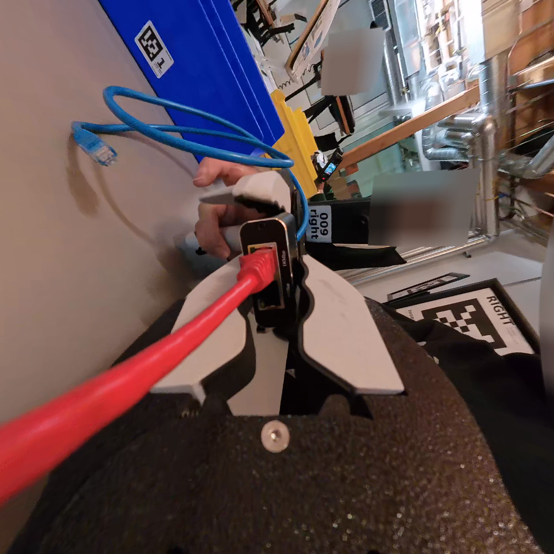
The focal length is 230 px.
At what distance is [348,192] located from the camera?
4656mm

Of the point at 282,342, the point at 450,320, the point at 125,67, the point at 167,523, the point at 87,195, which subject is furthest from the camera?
the point at 450,320

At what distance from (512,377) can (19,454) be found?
45.9cm

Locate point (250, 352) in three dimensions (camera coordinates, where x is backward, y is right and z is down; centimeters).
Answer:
(-7.5, -0.8, 2.4)

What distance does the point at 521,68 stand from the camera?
2807 millimetres

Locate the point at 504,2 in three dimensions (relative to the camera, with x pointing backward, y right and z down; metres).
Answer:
(-2.260, 2.215, -2.667)

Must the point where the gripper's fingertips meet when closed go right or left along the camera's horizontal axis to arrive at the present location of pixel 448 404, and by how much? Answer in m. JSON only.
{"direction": "right", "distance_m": 0.044}

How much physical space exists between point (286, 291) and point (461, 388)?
1.103 feet

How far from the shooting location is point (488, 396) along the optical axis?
296 mm

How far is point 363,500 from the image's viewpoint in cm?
4.1

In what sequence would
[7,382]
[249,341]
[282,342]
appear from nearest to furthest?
[249,341] < [7,382] < [282,342]

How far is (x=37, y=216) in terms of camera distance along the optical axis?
14.5cm

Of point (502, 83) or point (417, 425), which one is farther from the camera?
point (502, 83)

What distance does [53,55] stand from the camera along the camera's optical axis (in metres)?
0.19

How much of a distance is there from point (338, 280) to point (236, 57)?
0.51m

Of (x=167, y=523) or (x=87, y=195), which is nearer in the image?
(x=167, y=523)

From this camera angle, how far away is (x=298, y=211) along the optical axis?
0.690 ft

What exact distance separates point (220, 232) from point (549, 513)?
389mm

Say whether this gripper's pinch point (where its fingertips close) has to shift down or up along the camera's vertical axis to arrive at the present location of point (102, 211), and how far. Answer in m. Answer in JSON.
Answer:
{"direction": "up", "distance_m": 0.041}

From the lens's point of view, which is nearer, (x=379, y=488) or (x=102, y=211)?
(x=379, y=488)

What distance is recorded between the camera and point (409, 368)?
2.63 inches

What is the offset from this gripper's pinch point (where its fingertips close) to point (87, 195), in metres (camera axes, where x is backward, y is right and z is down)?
(-0.034, -0.144, -0.051)

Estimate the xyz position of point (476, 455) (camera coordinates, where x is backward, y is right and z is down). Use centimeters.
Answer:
(-5.0, 4.3, 3.8)

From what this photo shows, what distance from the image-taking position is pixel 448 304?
72.9 centimetres

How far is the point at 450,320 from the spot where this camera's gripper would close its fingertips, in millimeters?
783

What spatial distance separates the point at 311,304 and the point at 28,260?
164 mm

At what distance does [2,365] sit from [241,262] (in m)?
0.13
